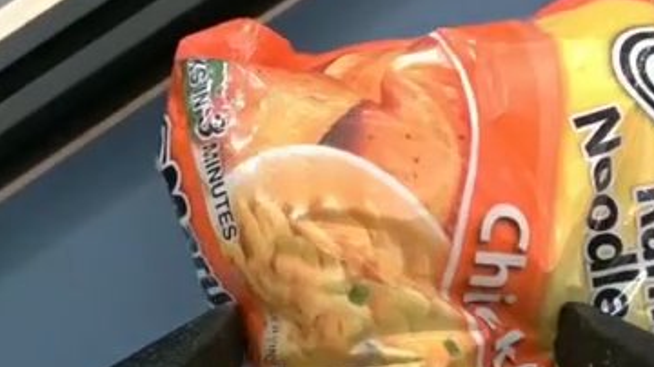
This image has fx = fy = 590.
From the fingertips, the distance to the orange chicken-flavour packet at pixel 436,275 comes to 0.016 meters.
